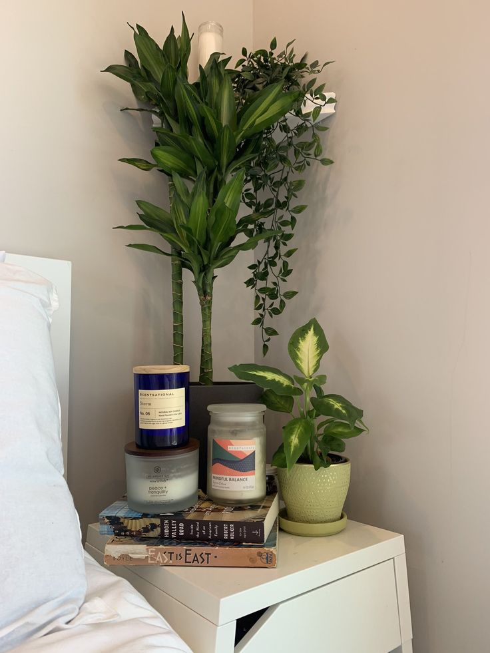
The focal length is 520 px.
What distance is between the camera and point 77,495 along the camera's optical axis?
1.12 metres

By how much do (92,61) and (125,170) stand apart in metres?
0.24

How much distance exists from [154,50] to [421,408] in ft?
3.04

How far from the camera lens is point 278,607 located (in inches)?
29.1

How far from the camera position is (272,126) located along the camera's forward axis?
120 centimetres

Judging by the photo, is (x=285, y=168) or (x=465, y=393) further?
(x=285, y=168)

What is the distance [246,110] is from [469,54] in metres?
0.43

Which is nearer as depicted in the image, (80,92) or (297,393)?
(297,393)

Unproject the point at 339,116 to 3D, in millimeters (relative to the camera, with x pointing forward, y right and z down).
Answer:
(1207, 220, -487)

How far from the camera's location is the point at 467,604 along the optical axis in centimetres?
95

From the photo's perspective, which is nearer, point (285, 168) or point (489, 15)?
point (489, 15)

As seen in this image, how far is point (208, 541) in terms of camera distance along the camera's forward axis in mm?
801

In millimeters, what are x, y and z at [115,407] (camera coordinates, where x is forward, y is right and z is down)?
(1194, -297, 185)

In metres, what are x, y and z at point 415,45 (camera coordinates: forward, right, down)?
(1.05, 0.34, -0.57)

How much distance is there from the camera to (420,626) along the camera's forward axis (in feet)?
3.35

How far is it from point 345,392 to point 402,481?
0.22 meters

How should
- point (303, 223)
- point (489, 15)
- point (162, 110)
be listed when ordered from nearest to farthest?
1. point (489, 15)
2. point (162, 110)
3. point (303, 223)

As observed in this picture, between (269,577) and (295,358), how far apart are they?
382mm

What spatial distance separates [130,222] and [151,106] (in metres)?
0.29

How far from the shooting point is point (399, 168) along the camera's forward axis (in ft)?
3.53

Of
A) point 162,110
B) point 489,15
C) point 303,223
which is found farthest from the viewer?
point 303,223

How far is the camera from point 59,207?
43.9 inches

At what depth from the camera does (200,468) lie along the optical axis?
103cm
